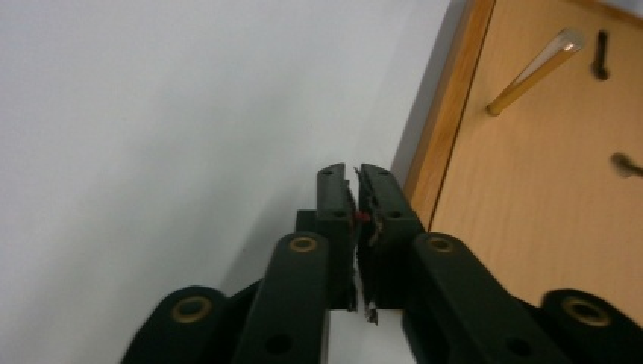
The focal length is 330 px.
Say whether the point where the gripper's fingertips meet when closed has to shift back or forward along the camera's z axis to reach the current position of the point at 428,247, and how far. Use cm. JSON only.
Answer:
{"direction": "back", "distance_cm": 4.6}

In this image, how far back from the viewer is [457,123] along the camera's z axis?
14.8 centimetres

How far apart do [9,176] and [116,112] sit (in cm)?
4.6

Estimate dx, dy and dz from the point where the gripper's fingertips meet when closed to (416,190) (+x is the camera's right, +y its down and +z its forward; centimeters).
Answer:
(2.8, -0.4, 1.7)

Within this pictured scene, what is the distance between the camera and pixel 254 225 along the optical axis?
0.437 ft

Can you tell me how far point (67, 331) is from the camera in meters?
0.12

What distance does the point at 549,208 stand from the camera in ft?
0.48

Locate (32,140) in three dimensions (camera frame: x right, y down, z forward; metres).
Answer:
(-0.121, -0.018, 0.137)

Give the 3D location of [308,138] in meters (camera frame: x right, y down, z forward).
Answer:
(-0.006, -0.019, 0.147)

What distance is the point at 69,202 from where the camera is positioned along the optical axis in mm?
130

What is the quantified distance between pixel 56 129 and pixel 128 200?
0.05m

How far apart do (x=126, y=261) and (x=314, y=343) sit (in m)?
0.11

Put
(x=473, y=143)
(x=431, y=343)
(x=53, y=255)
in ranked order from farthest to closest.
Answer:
1. (x=473, y=143)
2. (x=53, y=255)
3. (x=431, y=343)

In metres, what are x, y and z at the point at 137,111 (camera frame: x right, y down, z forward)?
(-0.081, -0.031, 0.144)

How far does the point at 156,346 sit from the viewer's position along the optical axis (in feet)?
0.16

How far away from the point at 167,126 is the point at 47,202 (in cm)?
5.4

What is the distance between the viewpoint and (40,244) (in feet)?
0.41

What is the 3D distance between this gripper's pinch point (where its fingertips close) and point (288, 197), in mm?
34

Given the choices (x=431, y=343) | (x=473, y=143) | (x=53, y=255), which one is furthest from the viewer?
(x=473, y=143)

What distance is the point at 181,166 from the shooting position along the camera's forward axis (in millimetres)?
138

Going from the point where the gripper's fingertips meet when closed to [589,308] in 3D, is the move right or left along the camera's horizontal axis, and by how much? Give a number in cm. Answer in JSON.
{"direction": "right", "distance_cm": 3.7}

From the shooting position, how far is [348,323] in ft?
0.41

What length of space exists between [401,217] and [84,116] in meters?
0.14

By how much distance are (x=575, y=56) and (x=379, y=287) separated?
17.9 cm

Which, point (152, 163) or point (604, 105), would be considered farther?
point (604, 105)

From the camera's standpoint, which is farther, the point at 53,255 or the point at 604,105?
the point at 604,105
